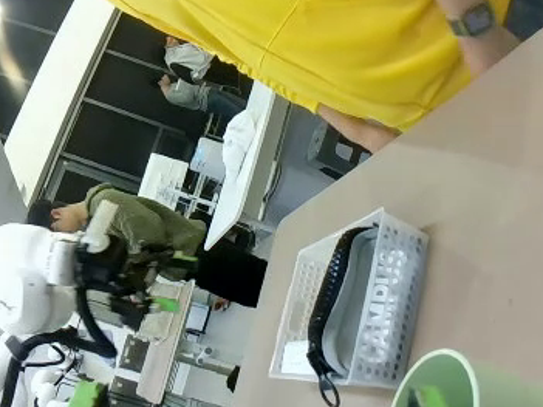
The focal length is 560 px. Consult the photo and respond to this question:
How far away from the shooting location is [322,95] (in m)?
0.825

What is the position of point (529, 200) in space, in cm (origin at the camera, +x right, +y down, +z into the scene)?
(26.6, -0.5, 53.9)

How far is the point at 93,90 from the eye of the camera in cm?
498.9

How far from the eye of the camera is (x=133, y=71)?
495.1 centimetres

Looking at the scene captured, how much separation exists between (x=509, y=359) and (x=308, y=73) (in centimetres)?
47.7

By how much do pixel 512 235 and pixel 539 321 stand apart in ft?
0.354

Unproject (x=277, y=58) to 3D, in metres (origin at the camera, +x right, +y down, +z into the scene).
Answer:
(0.011, -0.204, 0.776)

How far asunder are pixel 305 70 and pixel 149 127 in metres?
4.542

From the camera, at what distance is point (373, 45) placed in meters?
0.730

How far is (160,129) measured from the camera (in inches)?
202.79

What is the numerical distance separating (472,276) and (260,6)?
0.426m

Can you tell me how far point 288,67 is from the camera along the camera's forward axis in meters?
0.787

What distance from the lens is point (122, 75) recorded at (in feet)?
16.270

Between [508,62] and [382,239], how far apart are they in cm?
26.5

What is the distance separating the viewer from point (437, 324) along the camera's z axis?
0.626 metres

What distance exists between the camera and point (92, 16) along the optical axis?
4.689m

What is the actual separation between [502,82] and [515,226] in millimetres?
196

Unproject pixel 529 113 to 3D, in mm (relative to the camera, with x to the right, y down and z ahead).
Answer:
(284, -99, 570)
